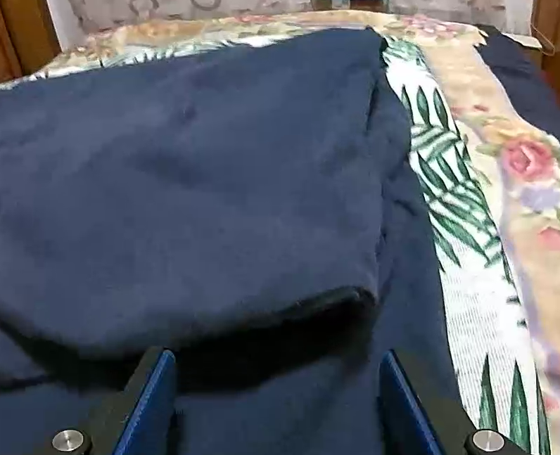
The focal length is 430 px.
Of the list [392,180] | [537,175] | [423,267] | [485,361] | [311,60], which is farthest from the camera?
[537,175]

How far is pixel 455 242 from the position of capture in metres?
0.173

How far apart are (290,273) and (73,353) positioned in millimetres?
88

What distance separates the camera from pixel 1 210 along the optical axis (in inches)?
7.92

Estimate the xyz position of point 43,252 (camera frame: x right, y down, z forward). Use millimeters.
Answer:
(-102, 10, 168)

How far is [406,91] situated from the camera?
0.896 feet

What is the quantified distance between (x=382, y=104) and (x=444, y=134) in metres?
0.039

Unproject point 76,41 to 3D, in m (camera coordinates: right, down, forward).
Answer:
(-1.122, -1.043, 2.068)

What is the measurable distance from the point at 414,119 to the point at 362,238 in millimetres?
127

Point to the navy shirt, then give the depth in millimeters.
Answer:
(155, 189), 185 millimeters

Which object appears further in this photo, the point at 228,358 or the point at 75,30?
the point at 75,30

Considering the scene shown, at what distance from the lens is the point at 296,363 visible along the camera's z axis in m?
0.137

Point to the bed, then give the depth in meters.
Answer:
(485, 302), 0.149 meters

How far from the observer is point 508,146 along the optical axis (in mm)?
680

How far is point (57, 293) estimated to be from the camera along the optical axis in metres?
0.151

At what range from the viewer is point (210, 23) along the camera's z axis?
1313 millimetres

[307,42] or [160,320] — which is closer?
[160,320]

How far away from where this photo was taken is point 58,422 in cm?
13.0

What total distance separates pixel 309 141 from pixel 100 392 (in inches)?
5.41
